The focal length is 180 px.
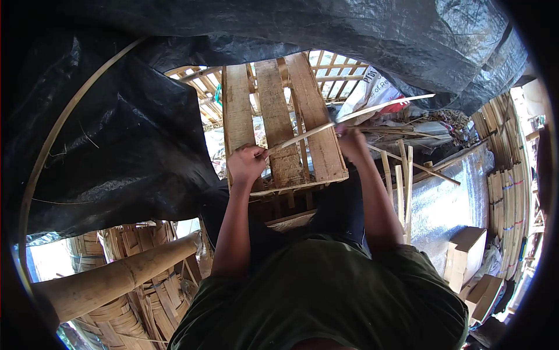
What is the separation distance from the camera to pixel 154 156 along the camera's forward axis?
545 millimetres

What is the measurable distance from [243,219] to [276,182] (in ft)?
0.462

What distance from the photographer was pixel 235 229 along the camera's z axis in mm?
394

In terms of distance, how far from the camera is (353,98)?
968mm

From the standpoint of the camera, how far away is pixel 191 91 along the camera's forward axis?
27.06 inches

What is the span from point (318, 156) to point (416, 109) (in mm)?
1557

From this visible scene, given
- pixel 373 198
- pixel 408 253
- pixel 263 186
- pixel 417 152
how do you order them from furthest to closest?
pixel 417 152, pixel 263 186, pixel 373 198, pixel 408 253

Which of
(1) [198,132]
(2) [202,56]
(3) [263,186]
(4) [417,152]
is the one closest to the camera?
(3) [263,186]

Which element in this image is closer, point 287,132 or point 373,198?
point 373,198

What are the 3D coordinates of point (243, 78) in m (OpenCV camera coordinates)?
(-0.123, -0.331, 0.579)

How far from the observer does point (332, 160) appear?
508 mm

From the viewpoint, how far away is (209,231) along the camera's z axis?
1.944 ft

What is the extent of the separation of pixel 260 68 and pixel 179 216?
689 millimetres

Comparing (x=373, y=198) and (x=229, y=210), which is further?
(x=229, y=210)

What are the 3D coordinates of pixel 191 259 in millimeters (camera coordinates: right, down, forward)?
(-395, 406, 674)

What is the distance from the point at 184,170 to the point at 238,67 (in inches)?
18.59

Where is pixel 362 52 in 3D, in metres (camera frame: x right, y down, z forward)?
(0.241, -0.333, 0.384)

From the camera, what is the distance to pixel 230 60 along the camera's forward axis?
55.2 cm

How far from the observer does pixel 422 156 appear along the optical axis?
1.226m

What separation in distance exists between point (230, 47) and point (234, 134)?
0.318 m

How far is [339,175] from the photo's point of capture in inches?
19.58

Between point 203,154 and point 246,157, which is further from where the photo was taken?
point 203,154

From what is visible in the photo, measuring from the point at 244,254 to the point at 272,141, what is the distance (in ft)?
1.067
